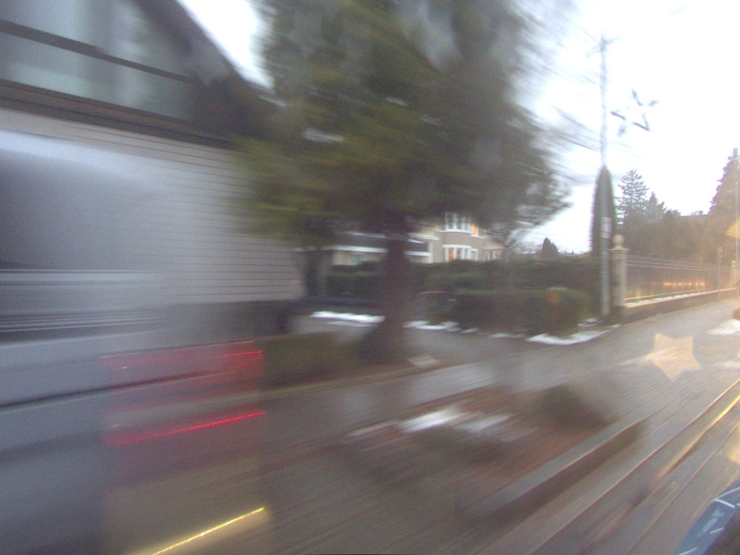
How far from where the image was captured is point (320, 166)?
5.07 m

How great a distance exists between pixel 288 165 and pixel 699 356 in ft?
26.6

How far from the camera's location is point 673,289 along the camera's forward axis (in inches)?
753

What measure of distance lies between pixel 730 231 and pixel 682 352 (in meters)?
49.6

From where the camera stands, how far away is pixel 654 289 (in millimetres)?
16631

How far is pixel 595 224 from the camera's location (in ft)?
46.1

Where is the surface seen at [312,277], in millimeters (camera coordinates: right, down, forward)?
(-2524, 3, 20150)

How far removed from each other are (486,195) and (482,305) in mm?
6504

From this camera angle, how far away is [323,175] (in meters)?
5.22

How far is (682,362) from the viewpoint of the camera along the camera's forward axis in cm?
793

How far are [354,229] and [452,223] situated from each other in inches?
91.3

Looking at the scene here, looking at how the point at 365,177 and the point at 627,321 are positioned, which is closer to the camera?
the point at 365,177

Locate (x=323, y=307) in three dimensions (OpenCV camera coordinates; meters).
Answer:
(-1.68, 1.03, 16.35)

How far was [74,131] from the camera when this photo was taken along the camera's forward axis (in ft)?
4.44

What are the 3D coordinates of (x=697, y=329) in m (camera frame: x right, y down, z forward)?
(8.93, 1.35, 12.73)

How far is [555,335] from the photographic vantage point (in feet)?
33.7

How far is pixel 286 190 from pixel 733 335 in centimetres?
1204

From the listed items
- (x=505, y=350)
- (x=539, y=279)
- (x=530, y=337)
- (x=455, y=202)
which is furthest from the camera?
(x=539, y=279)

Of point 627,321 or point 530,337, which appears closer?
point 530,337

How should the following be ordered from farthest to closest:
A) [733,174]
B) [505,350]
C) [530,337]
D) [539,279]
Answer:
[733,174], [539,279], [530,337], [505,350]

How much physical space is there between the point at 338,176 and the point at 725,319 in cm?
1493

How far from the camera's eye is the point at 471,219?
587cm

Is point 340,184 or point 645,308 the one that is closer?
point 340,184
